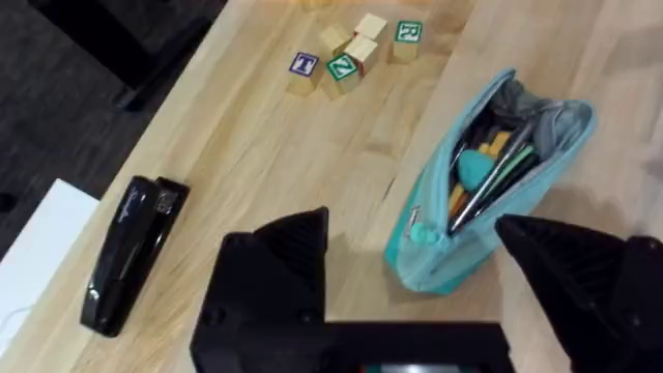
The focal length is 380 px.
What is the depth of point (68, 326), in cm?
43.1
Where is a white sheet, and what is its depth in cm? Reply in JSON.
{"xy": [36, 244], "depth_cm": 77.2}
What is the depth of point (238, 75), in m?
0.494
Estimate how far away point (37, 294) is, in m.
0.733
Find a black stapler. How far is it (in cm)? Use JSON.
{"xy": [130, 252], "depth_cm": 40.5}
